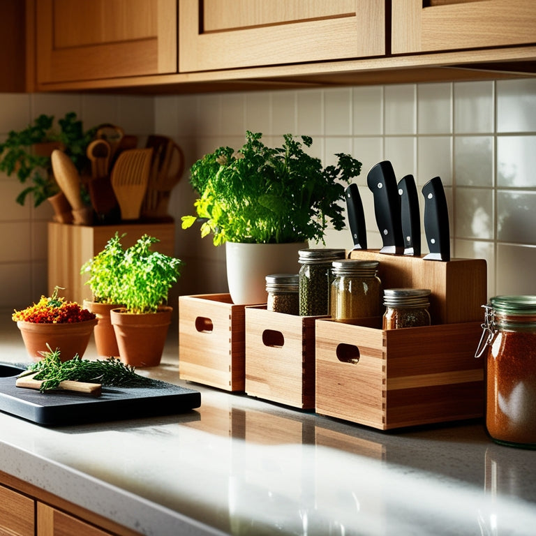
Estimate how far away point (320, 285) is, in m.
2.035
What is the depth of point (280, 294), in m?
2.063
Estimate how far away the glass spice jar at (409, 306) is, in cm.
191.5
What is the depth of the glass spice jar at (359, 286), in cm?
197.6
